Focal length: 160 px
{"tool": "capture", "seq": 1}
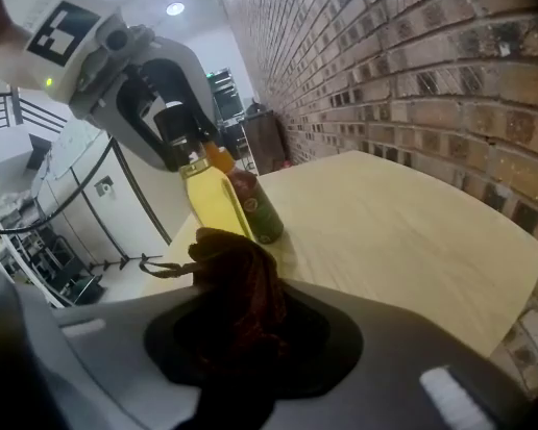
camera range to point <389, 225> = 20.5 cm.
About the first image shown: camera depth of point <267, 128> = 173.3 cm.
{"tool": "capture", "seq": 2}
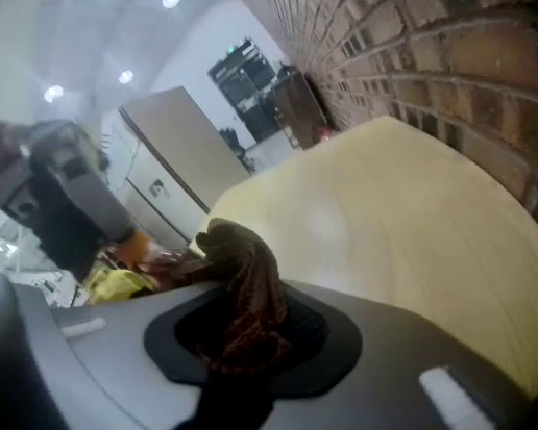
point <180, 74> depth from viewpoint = 356.4 cm.
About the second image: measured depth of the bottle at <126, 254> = 9.5 cm.
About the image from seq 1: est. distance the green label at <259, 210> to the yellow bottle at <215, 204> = 7.8 cm.
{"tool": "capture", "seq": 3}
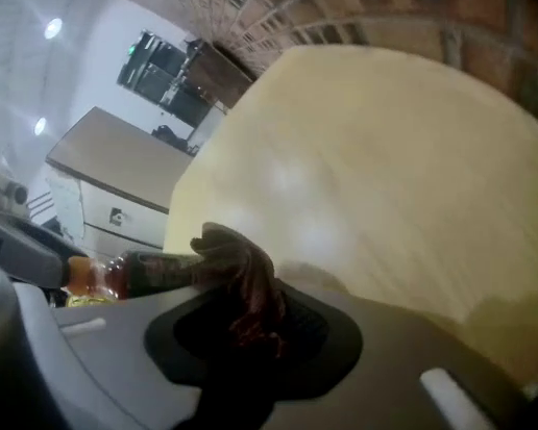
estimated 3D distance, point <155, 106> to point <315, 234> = 575.1 cm.
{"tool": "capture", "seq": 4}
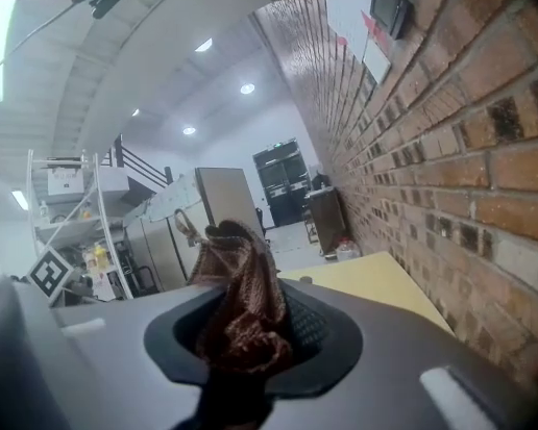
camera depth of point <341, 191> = 206.5 cm.
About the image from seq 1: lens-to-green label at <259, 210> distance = 20.5 cm.
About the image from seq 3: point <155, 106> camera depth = 338.8 cm.
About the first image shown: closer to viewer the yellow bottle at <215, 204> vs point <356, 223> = The yellow bottle at <215, 204>.
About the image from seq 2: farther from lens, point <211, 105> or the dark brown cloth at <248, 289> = Point <211, 105>.
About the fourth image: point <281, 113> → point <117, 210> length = 629.8 cm.
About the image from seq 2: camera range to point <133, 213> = 220.8 cm.
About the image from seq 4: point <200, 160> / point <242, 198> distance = 495.2 cm.
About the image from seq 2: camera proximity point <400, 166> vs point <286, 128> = Point <400, 166>.
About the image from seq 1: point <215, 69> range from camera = 354.6 cm.
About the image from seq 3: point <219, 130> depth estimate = 38.6 cm.
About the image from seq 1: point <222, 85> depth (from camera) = 384.7 cm.
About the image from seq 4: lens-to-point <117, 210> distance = 329.0 cm.
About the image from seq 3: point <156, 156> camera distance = 148.1 cm.
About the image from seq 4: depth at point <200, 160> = 609.0 cm.
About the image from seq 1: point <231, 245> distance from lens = 10.4 cm.
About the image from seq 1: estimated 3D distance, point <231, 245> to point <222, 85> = 571.2 cm.
